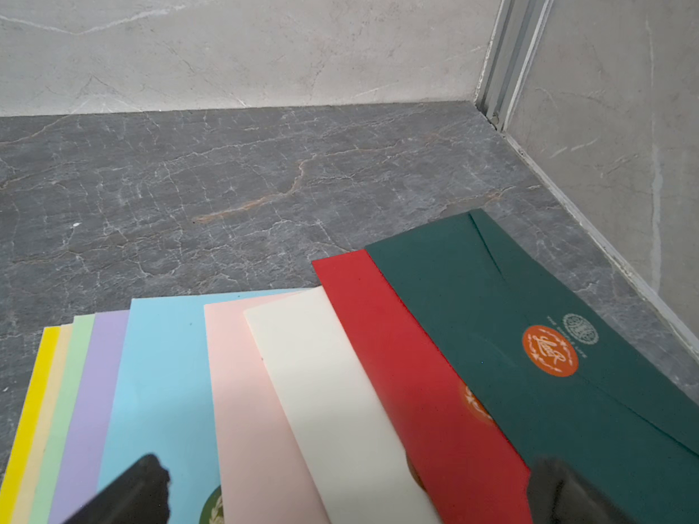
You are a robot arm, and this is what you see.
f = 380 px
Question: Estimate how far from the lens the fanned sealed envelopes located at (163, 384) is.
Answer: 198 millimetres

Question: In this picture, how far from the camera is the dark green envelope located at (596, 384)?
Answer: 211 millimetres

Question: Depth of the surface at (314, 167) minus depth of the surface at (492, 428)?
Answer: 152 millimetres

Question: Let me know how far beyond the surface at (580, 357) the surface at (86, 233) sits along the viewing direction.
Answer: 48 millimetres

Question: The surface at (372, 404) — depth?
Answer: 197 millimetres

